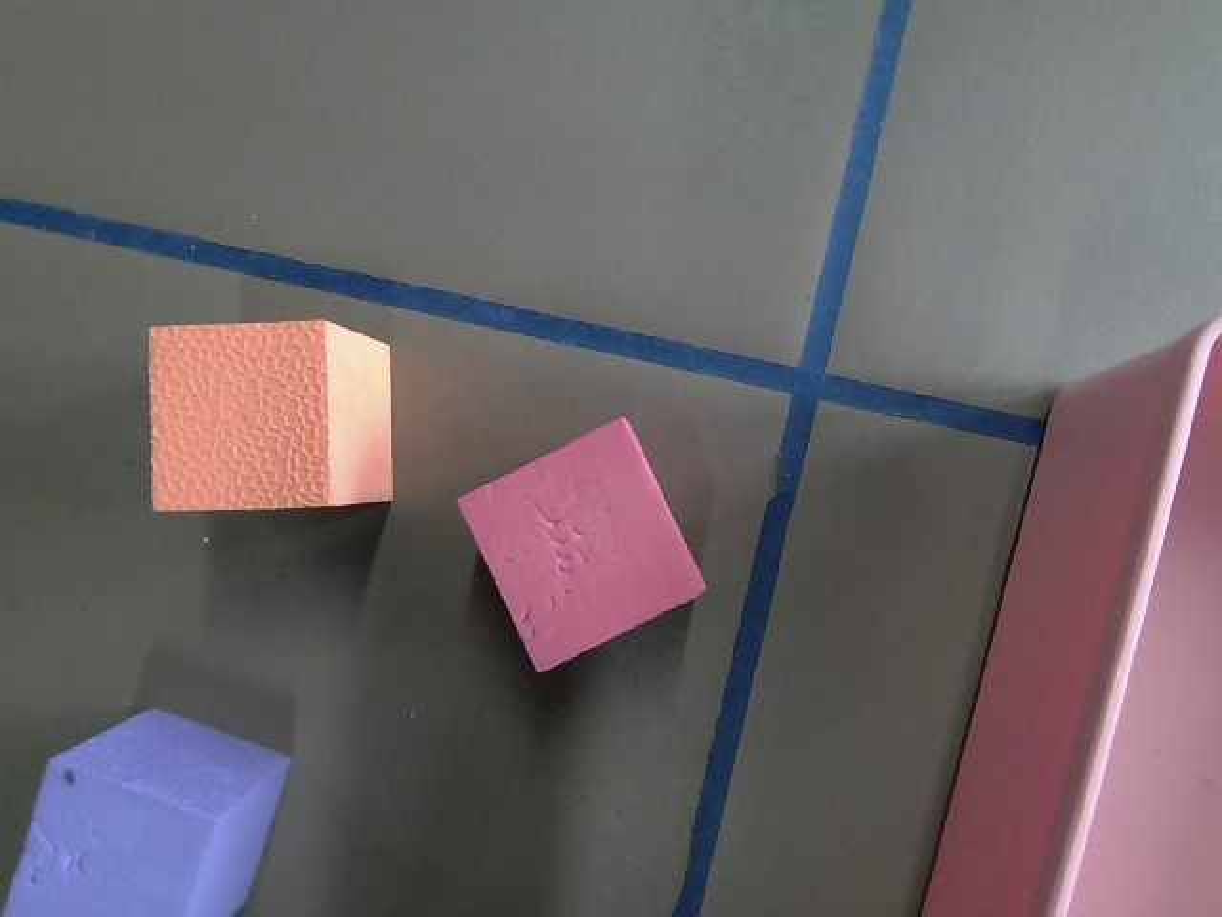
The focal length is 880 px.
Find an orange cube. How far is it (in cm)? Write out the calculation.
Location: (270, 411)
Endpoints: (152, 417), (391, 413)
Size in the image = √((391 − 152)² + (417 − 413)²) = 239 px
Actual size ≈ 8.1 cm
Depth = focal length × actual size / size in the image = 880 × 8.1 / 239 = 29.8 cm
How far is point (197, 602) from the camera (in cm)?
34.6
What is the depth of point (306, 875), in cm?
34.3
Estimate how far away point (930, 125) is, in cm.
32.6
